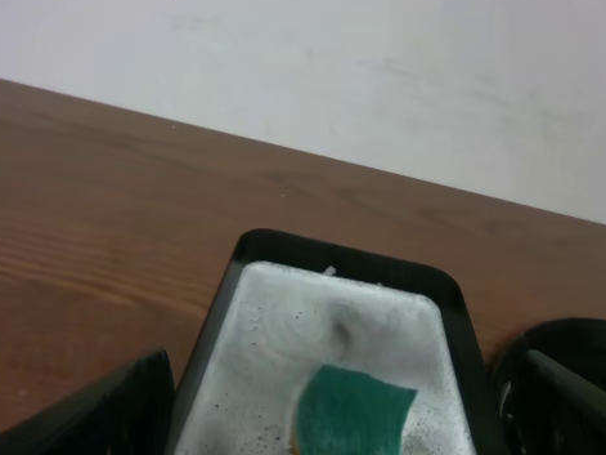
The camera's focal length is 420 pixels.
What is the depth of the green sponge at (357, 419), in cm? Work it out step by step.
Physical span ≈ 6.0 cm
Edge pixels: (299, 406), (402, 429)
Apparent span = √((402 − 299)² + (429 − 406)²) = 106 px
Distance = focal length × physical span ÷ apparent span = 420 × 6.0 ÷ 106 = 23.8 cm
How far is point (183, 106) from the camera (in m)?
0.56
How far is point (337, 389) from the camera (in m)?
0.24
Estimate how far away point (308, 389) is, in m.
0.24
